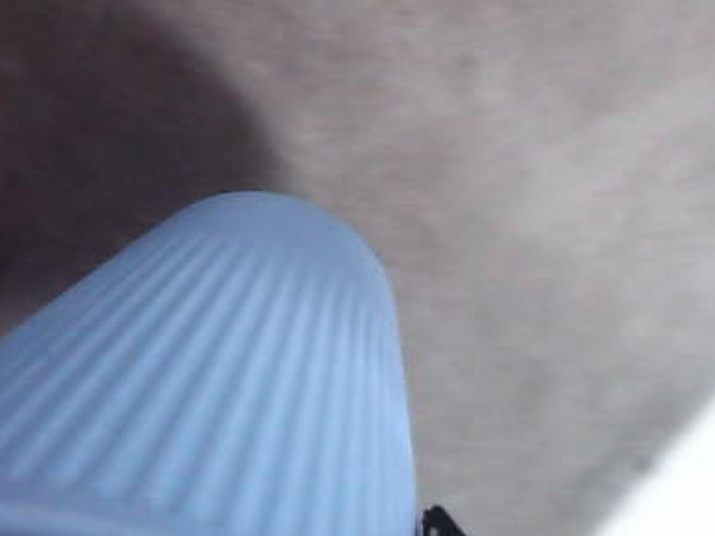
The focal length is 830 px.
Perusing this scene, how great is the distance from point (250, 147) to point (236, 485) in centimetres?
15.9

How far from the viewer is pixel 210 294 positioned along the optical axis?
0.104m

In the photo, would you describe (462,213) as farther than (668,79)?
No

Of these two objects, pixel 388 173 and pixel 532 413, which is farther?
pixel 532 413

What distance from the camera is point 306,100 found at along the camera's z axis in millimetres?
227

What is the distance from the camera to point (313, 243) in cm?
14.7

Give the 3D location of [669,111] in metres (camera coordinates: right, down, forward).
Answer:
(0.101, -0.051, 0.269)

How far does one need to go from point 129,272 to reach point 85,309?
1.4cm

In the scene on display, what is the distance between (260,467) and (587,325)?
0.679 ft

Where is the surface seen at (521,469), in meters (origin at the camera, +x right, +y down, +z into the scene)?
(0.053, 0.065, 0.262)

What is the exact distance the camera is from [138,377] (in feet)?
0.273

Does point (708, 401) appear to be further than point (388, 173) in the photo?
Yes

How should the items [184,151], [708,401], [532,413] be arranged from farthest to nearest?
[708,401] → [532,413] → [184,151]

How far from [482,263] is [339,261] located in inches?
4.25

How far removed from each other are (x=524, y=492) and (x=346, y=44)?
0.486 ft

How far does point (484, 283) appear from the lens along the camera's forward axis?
0.251m

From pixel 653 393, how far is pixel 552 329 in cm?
4.9

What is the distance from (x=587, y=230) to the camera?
0.262 metres

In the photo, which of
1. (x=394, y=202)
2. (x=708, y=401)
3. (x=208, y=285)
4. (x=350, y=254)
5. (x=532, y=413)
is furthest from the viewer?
(x=708, y=401)

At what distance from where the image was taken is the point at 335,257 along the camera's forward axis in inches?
5.92

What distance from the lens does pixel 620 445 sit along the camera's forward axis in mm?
275

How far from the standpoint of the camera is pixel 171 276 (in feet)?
0.360

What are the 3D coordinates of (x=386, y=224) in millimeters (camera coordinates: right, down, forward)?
(8, -12, 238)
